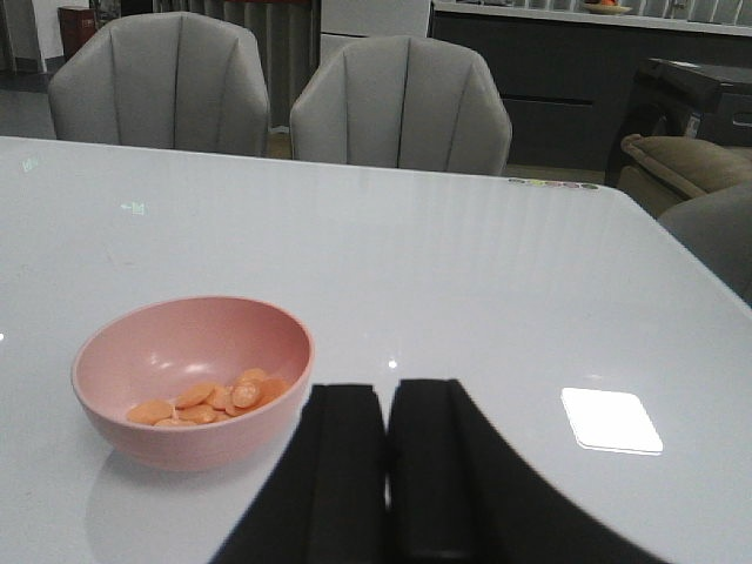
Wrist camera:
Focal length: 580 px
(1) Quick check: width of the pink bowl at column 166, row 347 in centimeters?
Solution: Around 12.2 centimeters across.
(2) Distance of the pink bowl at column 166, row 347 from the lens in centimeters?
Solution: 38.3 centimeters from the camera.
